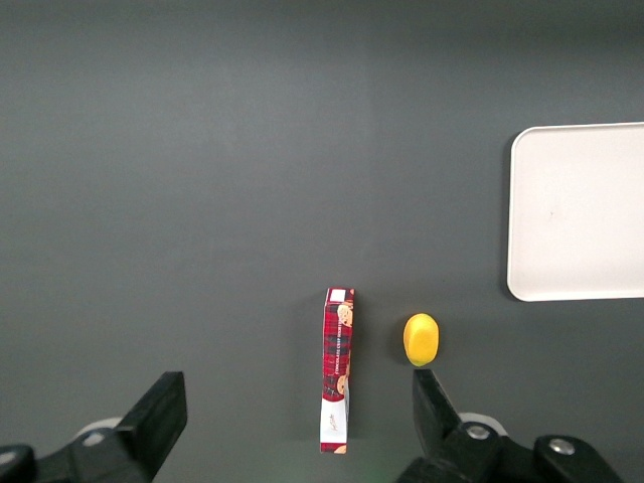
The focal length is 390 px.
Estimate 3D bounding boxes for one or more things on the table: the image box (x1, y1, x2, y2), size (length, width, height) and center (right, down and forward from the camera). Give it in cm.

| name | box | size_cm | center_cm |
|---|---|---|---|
| red plaid box | [320, 288, 354, 454] | [24.2, 4.5, 8.9] | [2.1, 19.2, 59.9] |

